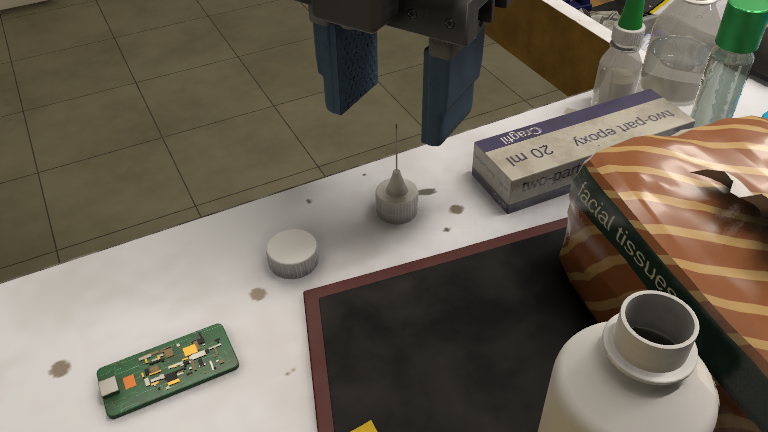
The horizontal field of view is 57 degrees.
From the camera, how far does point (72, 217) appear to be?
5.136ft

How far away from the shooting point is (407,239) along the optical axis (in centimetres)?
40.1

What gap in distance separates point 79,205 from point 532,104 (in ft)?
3.769

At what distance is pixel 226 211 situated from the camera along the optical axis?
16.62 inches

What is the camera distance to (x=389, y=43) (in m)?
2.129

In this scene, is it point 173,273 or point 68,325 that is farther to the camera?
point 173,273

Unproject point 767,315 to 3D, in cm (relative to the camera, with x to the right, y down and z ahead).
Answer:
(13.7, 3.5, 25.1)

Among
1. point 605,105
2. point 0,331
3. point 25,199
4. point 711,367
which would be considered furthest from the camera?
point 25,199

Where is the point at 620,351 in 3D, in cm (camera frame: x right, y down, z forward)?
(7.1, 4.1, 21.1)

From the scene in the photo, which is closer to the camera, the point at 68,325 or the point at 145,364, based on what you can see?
the point at 145,364

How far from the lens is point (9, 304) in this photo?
370 millimetres

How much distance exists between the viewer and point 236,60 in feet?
6.789

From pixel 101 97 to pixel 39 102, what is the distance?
0.540ft

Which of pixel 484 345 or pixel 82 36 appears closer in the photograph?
pixel 484 345

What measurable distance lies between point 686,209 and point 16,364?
317 millimetres

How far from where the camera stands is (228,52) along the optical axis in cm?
210.6

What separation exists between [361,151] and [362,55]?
1366 millimetres

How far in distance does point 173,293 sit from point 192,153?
142.0cm

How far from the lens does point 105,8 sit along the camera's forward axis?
7.677ft

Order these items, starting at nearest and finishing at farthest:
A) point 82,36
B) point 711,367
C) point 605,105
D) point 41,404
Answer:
point 711,367 → point 41,404 → point 605,105 → point 82,36

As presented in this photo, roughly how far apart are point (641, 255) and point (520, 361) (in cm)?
7.9

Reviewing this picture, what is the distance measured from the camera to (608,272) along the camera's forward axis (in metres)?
0.321

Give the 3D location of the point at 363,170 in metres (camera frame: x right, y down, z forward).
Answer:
(-0.013, -0.029, 0.449)
